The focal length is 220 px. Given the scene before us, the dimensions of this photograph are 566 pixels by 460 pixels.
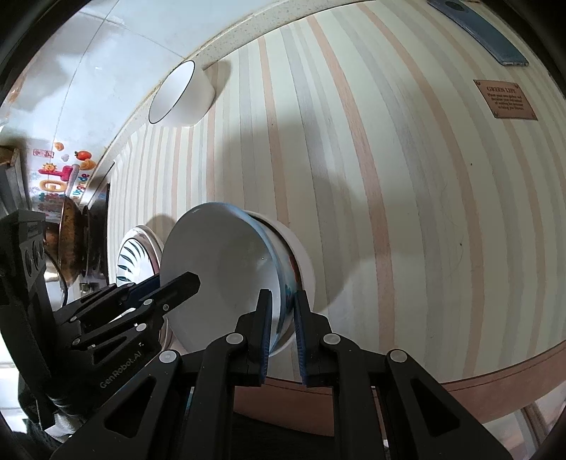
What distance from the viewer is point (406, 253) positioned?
0.154 meters

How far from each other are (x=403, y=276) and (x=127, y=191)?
0.536m

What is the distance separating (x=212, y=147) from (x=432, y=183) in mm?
258

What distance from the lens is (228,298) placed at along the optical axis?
0.189 metres

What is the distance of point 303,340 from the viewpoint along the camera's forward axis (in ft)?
0.263

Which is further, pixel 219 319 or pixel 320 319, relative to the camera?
pixel 219 319

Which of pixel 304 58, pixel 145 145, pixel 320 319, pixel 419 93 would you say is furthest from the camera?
pixel 145 145

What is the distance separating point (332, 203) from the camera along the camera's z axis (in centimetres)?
18.6

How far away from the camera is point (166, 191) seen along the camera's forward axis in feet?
1.022

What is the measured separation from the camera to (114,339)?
84 millimetres

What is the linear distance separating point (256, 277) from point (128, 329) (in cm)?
11.2

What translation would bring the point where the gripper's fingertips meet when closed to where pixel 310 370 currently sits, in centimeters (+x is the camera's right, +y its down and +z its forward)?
(0.9, 0.8, -6.4)

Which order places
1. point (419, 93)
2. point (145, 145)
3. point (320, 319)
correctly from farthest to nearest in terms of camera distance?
point (145, 145)
point (419, 93)
point (320, 319)

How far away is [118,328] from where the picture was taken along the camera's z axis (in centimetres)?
9.6

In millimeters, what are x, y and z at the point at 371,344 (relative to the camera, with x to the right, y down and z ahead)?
(79, 91, 163)

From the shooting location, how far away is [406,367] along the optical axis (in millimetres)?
57

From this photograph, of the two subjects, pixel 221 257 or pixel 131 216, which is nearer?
pixel 221 257

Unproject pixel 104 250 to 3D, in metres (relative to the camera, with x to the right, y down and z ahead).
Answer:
(-0.514, 0.030, 0.482)

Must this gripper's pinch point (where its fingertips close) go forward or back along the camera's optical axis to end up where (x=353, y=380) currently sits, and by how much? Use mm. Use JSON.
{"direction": "back", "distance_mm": 74}

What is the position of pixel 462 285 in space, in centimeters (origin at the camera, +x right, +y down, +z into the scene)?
(14.6, 3.6, 12.8)

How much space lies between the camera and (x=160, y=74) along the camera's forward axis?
277 millimetres

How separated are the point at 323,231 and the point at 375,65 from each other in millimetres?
190

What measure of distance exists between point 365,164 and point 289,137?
8.4cm

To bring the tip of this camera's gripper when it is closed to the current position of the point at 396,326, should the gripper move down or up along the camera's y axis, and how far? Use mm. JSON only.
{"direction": "down", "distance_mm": 35}

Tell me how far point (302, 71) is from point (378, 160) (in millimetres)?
149

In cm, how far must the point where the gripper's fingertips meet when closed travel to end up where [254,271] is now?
6.0

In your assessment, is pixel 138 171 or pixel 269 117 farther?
pixel 138 171
